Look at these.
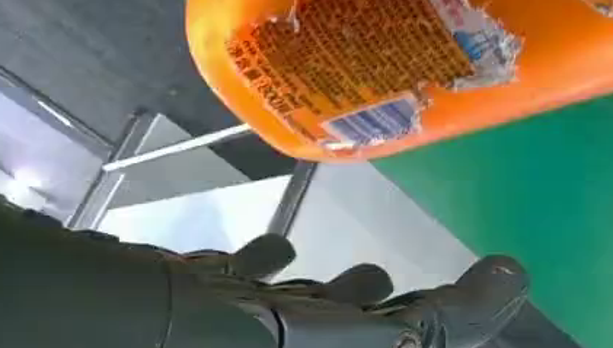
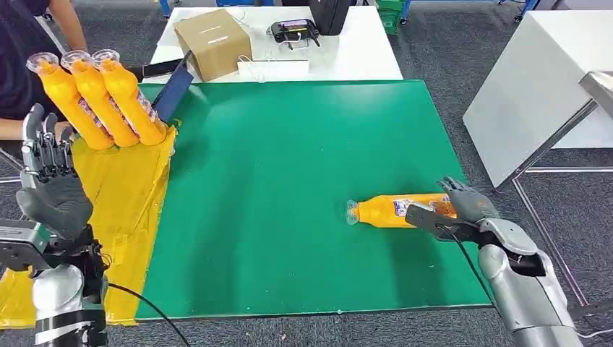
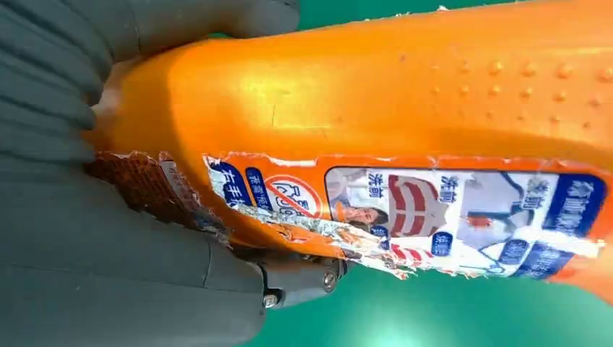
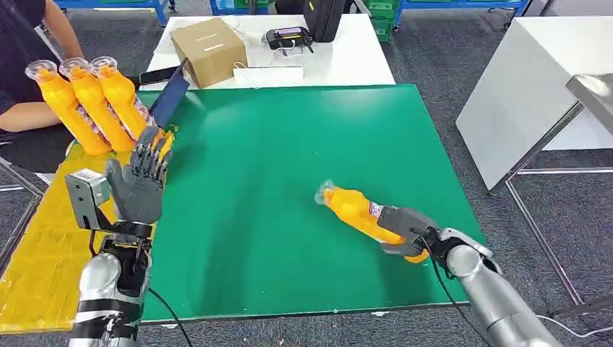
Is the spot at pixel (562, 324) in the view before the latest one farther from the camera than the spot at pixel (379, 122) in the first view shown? Yes.
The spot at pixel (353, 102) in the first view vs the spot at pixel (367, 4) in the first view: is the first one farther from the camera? Yes.
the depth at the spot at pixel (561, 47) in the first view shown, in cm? 12.3
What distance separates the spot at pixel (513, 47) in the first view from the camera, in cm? 12.8
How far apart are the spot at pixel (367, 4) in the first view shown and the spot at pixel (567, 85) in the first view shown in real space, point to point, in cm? 4.7
